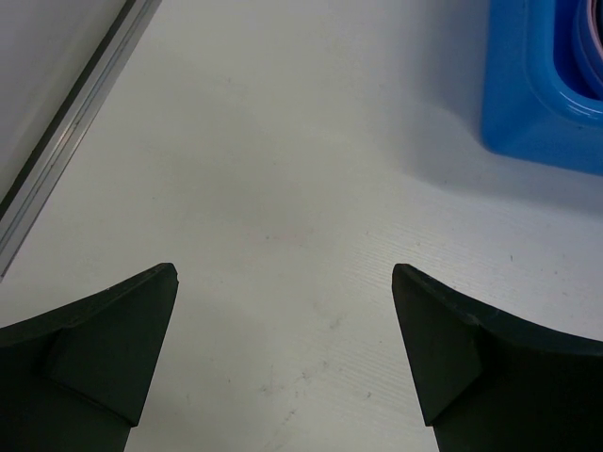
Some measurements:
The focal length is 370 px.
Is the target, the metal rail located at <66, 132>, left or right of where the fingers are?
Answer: left
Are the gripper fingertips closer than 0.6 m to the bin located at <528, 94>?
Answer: yes
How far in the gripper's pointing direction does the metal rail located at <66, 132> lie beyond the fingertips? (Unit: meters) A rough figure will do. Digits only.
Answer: 0.23
